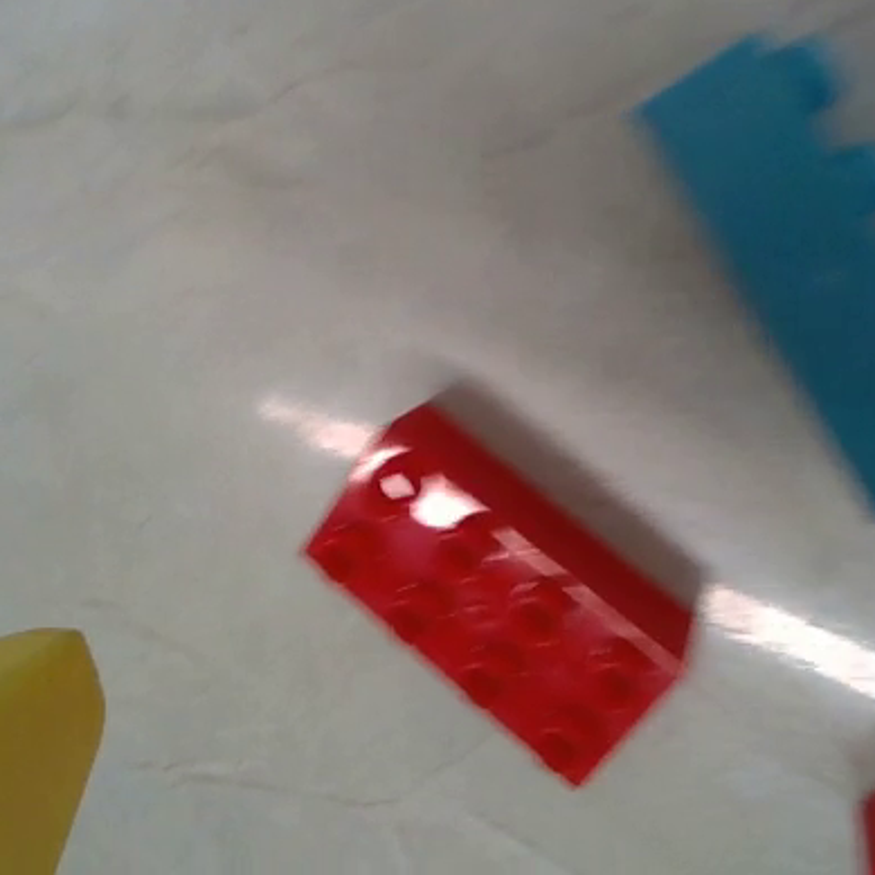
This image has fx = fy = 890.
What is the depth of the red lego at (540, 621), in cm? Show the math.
True size ≈ 6.3 cm
Endpoints: (356, 463), (646, 712)
Apparent size = √((646 - 356)² + (712 - 463)²) = 382 px
Distance from the camera = focal length · true size / apparent size = 890 · 6.3 / 382 = 14.7 cm
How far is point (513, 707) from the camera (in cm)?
14.9
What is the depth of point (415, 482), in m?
0.15
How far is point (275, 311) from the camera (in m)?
0.17
